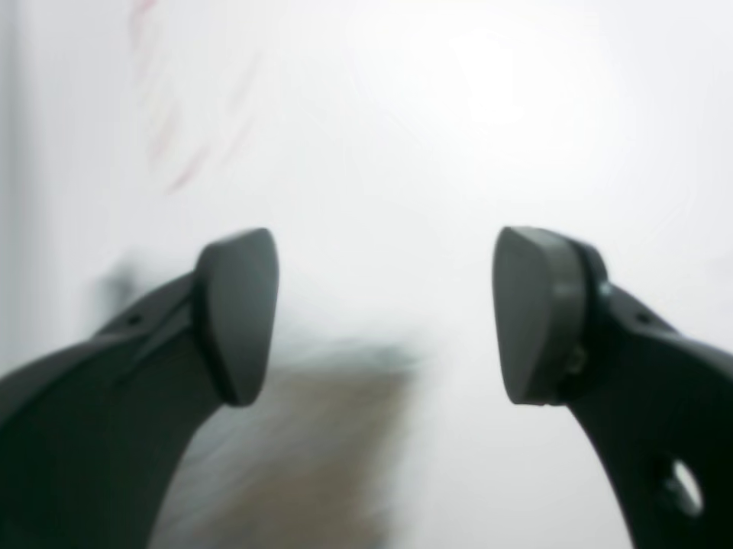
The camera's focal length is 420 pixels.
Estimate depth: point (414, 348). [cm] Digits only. 21.3
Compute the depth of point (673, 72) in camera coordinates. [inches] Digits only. 6.9
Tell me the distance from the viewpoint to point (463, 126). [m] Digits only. 0.215
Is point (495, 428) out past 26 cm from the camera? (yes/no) No
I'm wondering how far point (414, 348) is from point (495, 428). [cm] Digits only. 5.5
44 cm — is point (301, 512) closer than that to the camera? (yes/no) Yes
